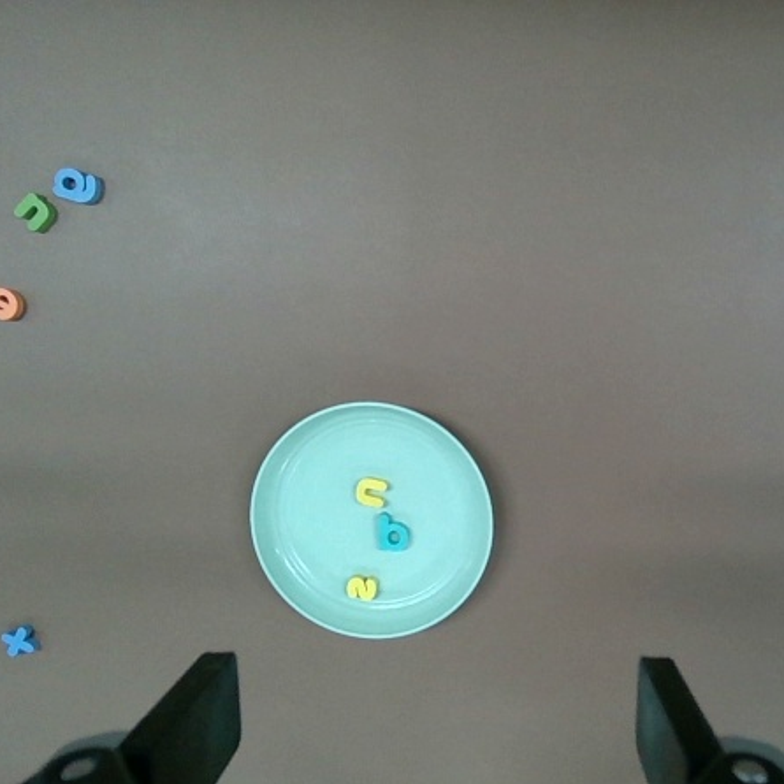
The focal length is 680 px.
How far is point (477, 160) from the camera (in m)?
0.530
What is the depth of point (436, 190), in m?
0.535
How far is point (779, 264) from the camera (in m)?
0.534
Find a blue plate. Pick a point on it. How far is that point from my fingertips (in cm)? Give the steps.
Where the fingertips would meet: at (444, 672), depth ~ 16.4 cm
Blue plate: at (417, 535), depth ~ 57.3 cm
Ahead = object depth - fingertip depth = 57.3 - 16.4 = 40.9 cm
Right of the fingertips ~ -5.0 cm
Down from the fingertips ~ 3.3 cm
Total distance = sqrt(ahead**2 + right**2 + down**2) = sqrt(40.9**2 + (-5.0)**2 + 3.3**2) = 41.3 cm
